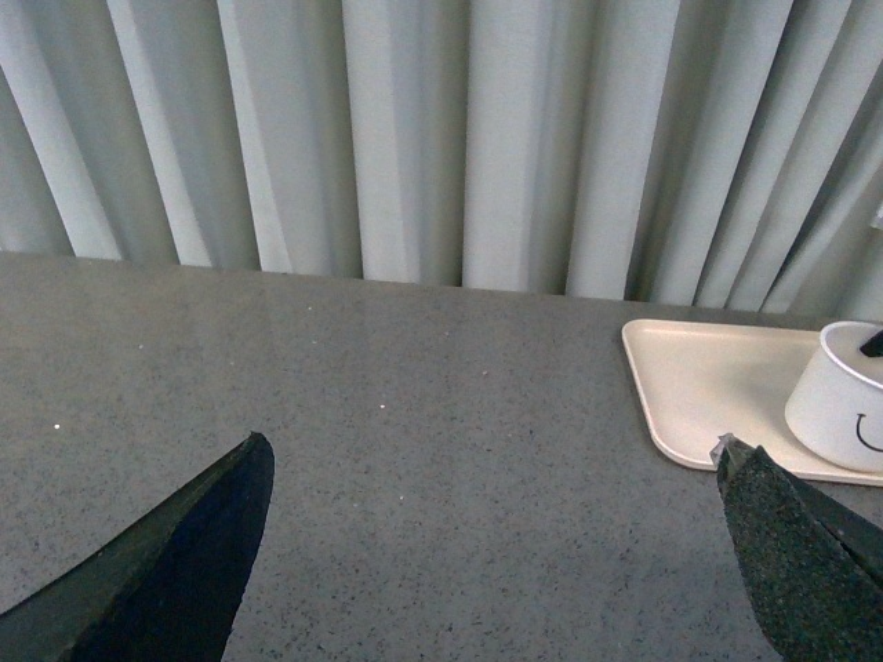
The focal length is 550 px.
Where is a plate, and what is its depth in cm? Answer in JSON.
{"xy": [704, 379], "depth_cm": 53.3}
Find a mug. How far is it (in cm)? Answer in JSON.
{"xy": [843, 400], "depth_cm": 40.4}
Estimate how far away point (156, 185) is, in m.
0.696
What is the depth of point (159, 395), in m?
0.502
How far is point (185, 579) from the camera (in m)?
0.072
